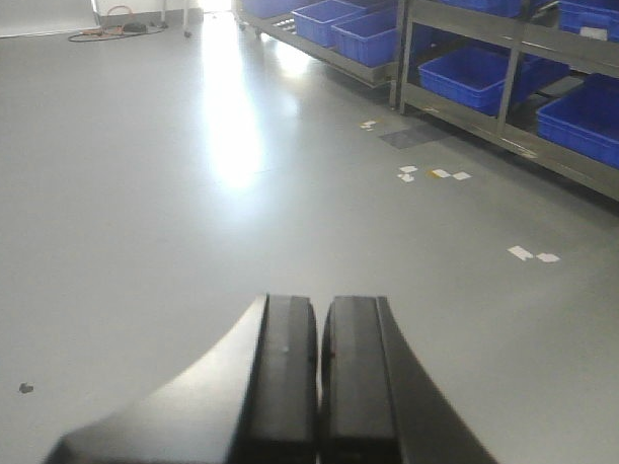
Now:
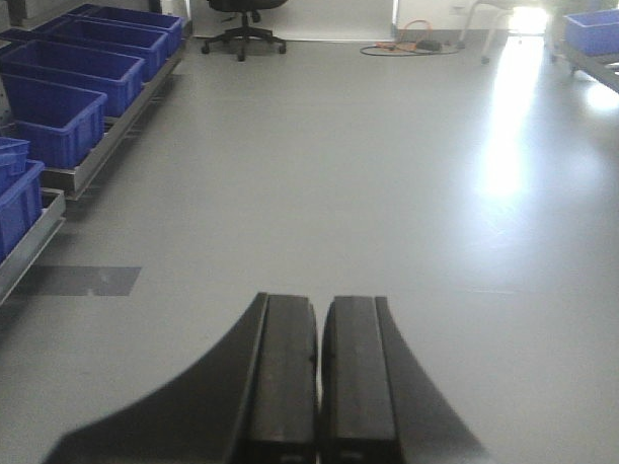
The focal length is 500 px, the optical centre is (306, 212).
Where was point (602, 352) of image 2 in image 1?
[390, 252]
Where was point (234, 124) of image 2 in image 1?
[41, 124]
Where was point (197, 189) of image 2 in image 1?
[11, 192]
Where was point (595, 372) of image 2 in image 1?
[386, 267]
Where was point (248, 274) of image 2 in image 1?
[83, 257]
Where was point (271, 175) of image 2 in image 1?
[91, 167]
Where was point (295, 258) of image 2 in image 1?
[129, 235]
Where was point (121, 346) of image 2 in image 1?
out of view
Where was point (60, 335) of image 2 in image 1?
out of view
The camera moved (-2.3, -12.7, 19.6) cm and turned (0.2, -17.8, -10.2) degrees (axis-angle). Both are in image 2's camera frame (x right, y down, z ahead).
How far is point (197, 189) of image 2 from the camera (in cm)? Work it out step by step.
In image 1: (11, 192)
Lens distortion: small
Without the rotation = (11, 192) rotated by (-0.2, 17.8, 10.2) degrees = (199, 163)
Parallax in y = 163 - 189 = -26 px
Pixels from centre = 163 - 212 = -49 px
Depth = (focal length * move down - pixels from centre * move ahead) / parallax = (500 * (-12.7) - (-49) * 19.6) / (-26) = (-6350 - (-960.4)) / (-26) = -5389.6 / (-26) = 207.3 cm
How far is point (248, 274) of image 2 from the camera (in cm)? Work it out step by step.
In image 1: (83, 257)
Lens distortion: small
Without the rotation = (83, 257) rotated by (-0.2, 17.8, 10.2) degrees = (247, 231)
Parallax in y = 231 - 274 = -43 px
Pixels from centre = 231 - 212 = 19 px
Depth = (focal length * move down - pixels from centre * move ahead) / parallax = (500 * (-12.7) - 19 * 19.6) / (-43) = (-6350 - 372.4) / (-43) = -6722.4 / (-43) = 156.3 cm
